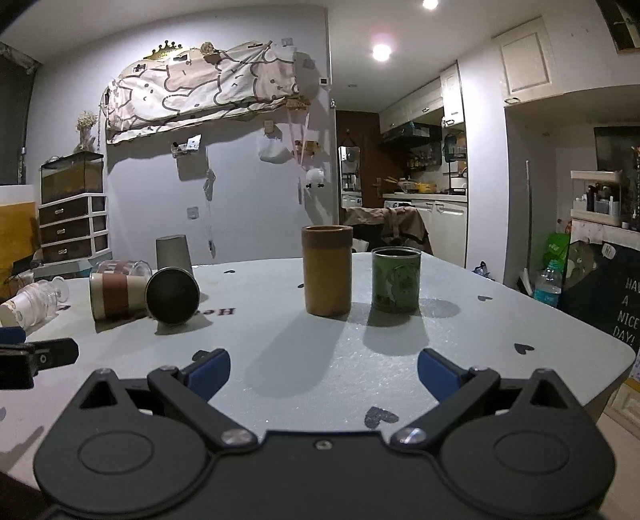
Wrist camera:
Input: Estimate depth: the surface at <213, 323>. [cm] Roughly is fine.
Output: about 40 centimetres
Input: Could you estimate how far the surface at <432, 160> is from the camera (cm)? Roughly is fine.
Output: about 303 centimetres
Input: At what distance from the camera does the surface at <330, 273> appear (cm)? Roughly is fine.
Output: about 40 centimetres
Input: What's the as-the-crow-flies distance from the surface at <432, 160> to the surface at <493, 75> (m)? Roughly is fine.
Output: about 1.73 metres
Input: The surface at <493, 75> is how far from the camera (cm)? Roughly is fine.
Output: about 130 centimetres
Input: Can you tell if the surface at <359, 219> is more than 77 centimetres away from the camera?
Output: yes
